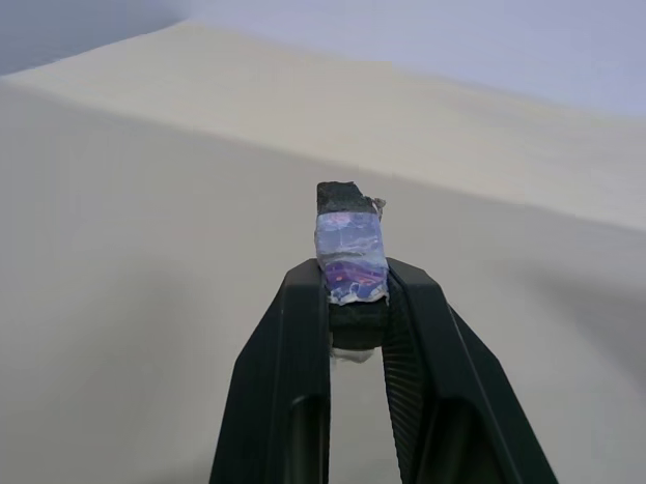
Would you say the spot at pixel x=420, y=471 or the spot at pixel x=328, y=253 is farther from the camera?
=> spot at pixel x=328, y=253
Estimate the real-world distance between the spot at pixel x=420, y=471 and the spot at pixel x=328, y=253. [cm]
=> 4.4
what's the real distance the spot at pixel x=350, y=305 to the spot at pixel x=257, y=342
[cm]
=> 2.1
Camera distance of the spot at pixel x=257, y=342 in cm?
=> 6.8
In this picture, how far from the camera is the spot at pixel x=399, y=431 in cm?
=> 7.2
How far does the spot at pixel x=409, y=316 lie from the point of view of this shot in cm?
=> 7.1
